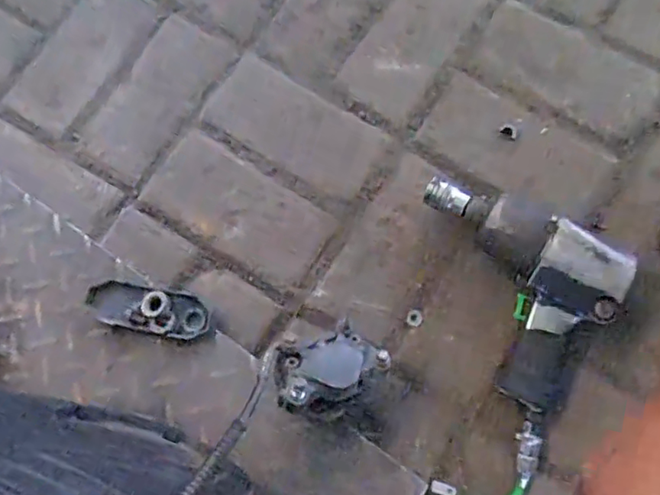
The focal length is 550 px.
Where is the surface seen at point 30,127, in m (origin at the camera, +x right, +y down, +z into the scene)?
(-0.336, -0.136, 0.643)

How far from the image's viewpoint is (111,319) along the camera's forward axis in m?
0.578

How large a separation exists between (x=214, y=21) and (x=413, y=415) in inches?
19.27

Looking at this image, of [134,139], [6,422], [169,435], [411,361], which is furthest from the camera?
[134,139]

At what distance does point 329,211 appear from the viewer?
1.934ft

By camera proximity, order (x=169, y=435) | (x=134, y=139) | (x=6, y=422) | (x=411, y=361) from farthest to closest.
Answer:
(x=134, y=139) → (x=411, y=361) → (x=169, y=435) → (x=6, y=422)

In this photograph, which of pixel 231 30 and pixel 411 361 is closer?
pixel 411 361

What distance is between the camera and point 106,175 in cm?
62.7

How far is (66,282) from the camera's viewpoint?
1.947 feet

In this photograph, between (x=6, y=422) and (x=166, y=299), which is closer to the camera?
(x=6, y=422)

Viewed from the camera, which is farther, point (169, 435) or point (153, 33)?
point (153, 33)

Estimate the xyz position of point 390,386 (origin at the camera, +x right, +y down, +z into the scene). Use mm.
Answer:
(61, 139, 553)

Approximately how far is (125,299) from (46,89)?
0.890ft

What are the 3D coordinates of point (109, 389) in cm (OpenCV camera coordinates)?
(-21.6, 14.0, 56.6)

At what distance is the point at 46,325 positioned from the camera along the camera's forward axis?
58.8 centimetres

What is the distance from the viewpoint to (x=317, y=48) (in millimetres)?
626

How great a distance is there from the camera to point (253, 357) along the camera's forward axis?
56.0 cm

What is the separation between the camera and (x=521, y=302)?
52.6cm

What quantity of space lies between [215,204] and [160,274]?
0.304 ft

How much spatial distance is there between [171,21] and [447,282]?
17.05 inches

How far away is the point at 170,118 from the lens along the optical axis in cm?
63.0

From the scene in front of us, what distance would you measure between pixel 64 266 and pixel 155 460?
0.274 m

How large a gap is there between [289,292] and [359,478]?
0.192 metres
